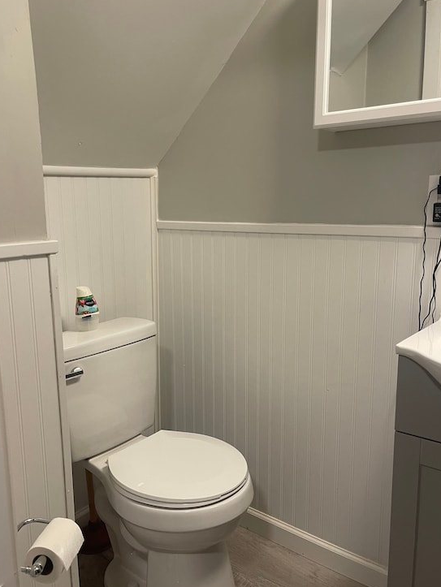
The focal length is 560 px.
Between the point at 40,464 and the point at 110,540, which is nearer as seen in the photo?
the point at 40,464

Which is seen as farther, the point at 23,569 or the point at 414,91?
the point at 414,91

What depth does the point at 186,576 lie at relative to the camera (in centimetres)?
159

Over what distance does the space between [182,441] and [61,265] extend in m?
0.72

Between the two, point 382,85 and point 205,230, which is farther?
point 205,230

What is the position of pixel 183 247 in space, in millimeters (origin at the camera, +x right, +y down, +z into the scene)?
(-143, -178, 2166)

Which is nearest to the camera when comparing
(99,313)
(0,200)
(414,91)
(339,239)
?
(0,200)

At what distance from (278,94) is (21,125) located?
2.95ft

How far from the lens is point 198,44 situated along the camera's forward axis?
1.83 m

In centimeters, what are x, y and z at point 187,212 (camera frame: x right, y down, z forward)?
(-13, -31, 214)

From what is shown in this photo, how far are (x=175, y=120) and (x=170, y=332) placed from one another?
81 centimetres

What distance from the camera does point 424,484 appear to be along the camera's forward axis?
4.07ft

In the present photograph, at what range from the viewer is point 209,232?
2.07m

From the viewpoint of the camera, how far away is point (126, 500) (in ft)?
5.02

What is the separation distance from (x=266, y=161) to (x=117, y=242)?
639 millimetres

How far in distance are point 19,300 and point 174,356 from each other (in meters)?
1.06

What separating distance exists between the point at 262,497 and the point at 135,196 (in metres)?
1.22

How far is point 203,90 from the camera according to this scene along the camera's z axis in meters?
2.00

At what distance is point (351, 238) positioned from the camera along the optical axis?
1708 mm

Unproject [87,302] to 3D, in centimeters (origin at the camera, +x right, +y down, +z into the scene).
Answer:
(-43, 3, 184)

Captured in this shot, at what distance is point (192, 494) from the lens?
1.48 m

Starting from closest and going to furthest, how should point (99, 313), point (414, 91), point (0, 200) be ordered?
1. point (0, 200)
2. point (414, 91)
3. point (99, 313)

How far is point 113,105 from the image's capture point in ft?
6.05
